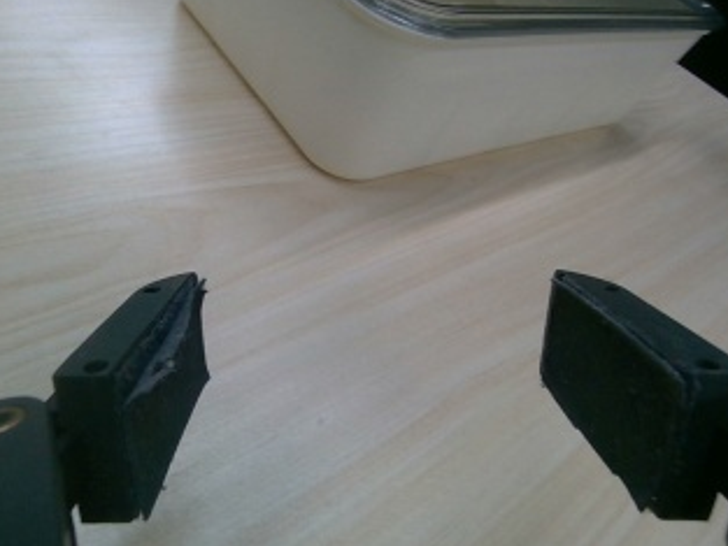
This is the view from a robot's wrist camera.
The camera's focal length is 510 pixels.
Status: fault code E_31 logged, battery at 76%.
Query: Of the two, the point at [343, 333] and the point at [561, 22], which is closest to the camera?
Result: point at [343, 333]
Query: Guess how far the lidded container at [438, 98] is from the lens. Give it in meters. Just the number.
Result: 0.21
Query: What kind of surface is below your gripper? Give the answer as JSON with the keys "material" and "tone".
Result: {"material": "wood-grain", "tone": "light"}
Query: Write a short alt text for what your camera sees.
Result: Open black gripper facing a cream container
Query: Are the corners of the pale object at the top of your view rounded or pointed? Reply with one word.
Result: Rounded
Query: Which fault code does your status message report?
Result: E_31
